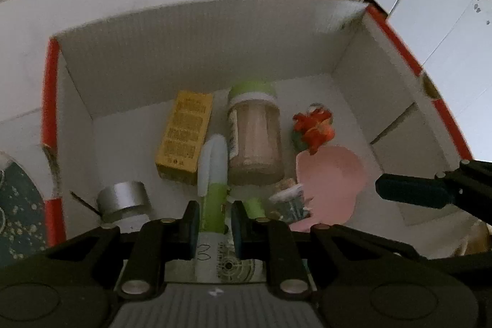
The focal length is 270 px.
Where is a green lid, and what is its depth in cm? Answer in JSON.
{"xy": [253, 85], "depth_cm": 21.7}
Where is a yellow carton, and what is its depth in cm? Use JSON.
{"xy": [182, 141], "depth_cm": 20.1}
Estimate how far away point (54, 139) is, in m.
0.121
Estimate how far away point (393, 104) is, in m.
0.205
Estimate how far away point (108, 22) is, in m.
0.156
